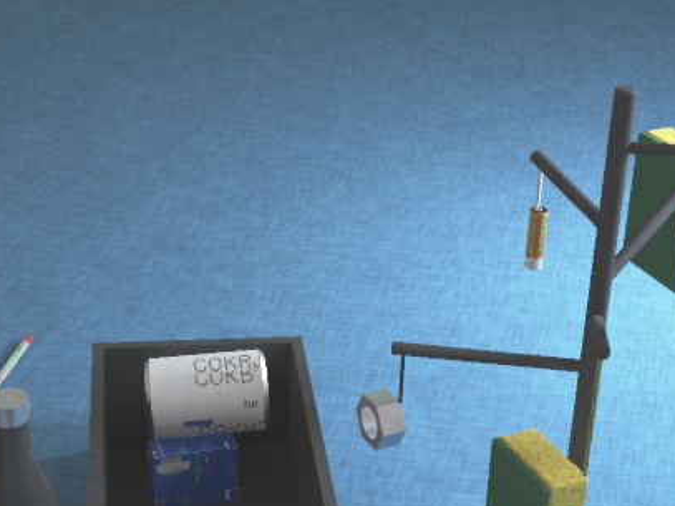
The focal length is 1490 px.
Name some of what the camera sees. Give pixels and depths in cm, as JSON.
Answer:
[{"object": "can", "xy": [206, 394], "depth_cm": 133.2}, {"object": "box", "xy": [193, 471], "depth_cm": 135.7}, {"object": "battery", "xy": [536, 238], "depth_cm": 116.9}]

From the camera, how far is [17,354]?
159.6cm

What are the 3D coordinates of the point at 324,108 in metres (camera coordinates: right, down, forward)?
(-0.021, -0.222, 2.286)

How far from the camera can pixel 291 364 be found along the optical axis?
1434mm

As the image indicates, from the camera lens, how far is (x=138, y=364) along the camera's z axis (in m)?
1.412

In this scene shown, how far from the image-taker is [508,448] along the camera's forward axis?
3.478ft

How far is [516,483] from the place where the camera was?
1051mm

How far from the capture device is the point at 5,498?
112.9 cm

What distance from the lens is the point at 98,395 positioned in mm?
1326

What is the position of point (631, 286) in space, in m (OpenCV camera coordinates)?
(0.354, 0.040, 1.805)

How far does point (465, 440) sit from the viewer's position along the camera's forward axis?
149.8cm
